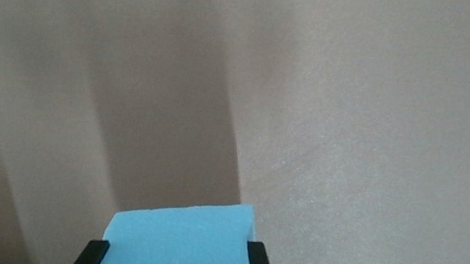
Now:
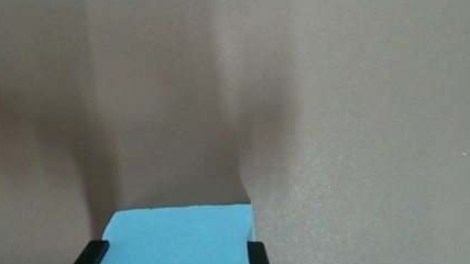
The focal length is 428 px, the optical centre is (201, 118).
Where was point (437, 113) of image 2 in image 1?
hidden
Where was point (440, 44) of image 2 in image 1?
[262, 209]
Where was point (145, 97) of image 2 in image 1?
[57, 240]
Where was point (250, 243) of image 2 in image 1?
on the gripper
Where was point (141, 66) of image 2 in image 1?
[52, 221]
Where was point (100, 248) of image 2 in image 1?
on the gripper
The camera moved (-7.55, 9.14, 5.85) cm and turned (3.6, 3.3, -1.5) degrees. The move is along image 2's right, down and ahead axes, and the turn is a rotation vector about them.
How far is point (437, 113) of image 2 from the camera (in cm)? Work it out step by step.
In image 1: hidden, so can't triangulate
Depth by eye ≈ 17.0 cm
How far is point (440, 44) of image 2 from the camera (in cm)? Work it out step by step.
In image 1: (262, 209)
Lens distortion: small
With the camera's turn undone = (262, 209) rotated by (-3.6, -3.3, 1.5) degrees = (235, 238)
Disparity in x = 235 - 440 = -205 px
Pixels from centre = 235 - 201 = 34 px
Depth = (focal length * move right - pixels from centre * move ahead) / disparity = (428 * (-7.55) - 34 * 5.85) / (-205) = (-3231.4 - 198.9) / (-205) = -3430.3 / (-205) = 16.7 cm
